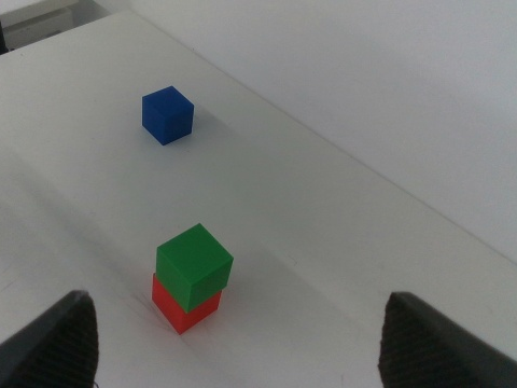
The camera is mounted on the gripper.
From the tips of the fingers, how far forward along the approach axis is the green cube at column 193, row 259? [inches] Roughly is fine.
approximately 11 in

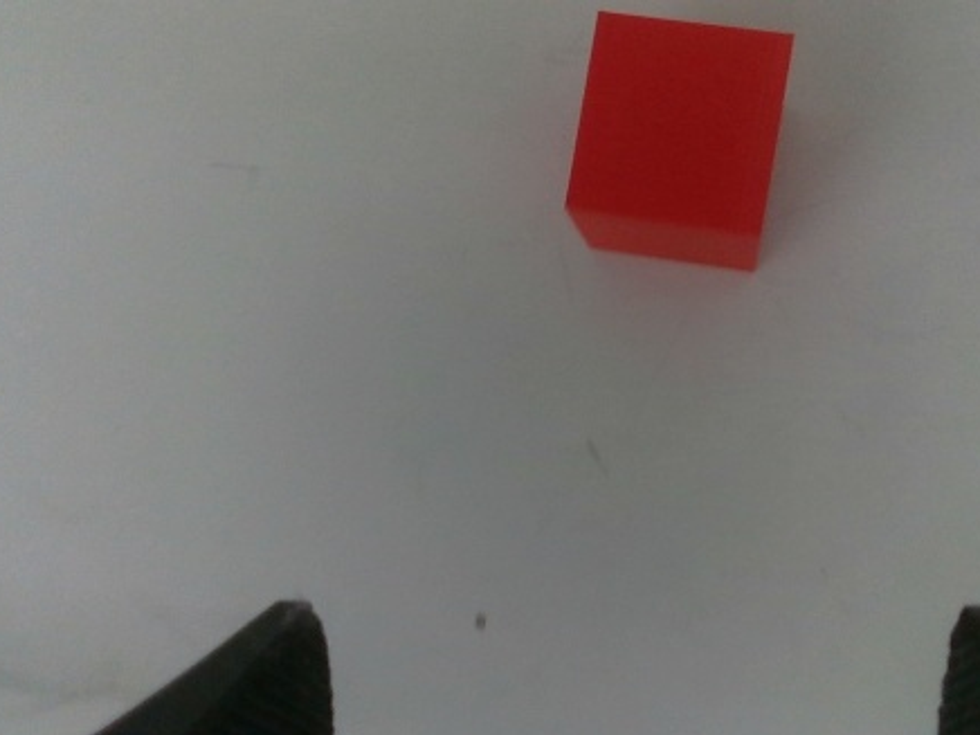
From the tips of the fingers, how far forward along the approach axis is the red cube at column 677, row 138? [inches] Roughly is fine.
approximately 6 in

